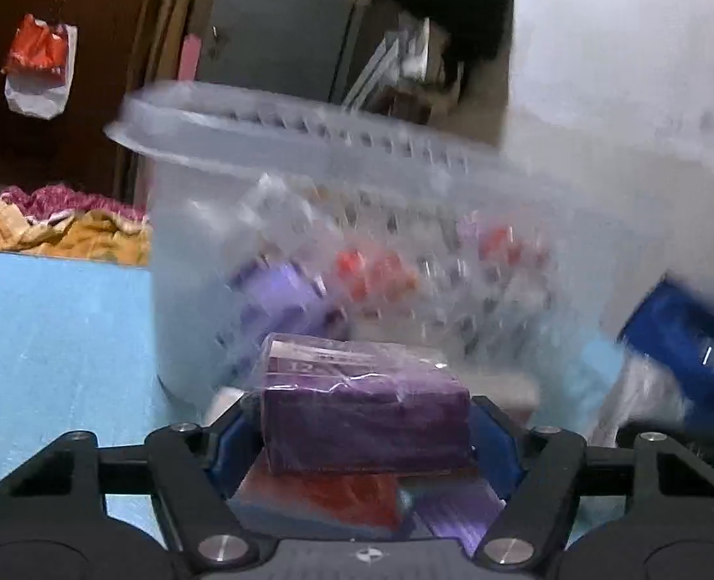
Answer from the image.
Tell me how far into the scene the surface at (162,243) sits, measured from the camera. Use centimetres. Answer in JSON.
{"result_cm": 17.4}
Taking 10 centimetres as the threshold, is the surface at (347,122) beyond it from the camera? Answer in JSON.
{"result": true}
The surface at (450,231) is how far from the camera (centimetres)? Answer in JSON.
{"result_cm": 18.5}
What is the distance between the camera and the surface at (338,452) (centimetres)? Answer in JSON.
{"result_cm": 13.0}
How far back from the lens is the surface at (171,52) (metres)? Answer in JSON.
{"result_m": 2.134}
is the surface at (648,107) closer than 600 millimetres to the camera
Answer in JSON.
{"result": false}
